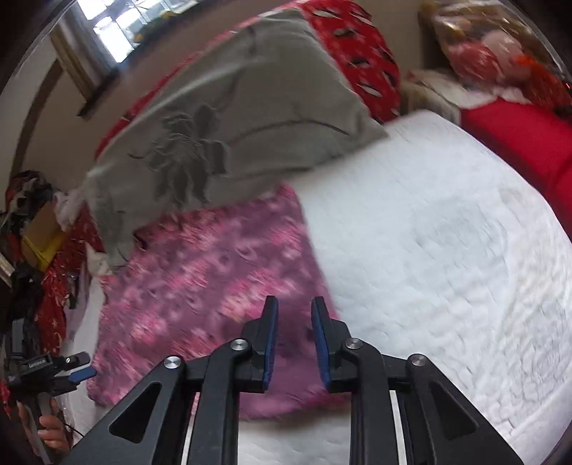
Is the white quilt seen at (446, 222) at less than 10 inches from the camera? Yes
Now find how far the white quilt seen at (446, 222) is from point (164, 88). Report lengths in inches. Roughly 17.8 inches
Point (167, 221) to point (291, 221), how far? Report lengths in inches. Roughly 9.1 inches
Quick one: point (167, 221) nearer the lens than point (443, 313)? No
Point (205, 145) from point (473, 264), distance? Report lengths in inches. Roughly 14.2 inches
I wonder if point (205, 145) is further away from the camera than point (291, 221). Yes
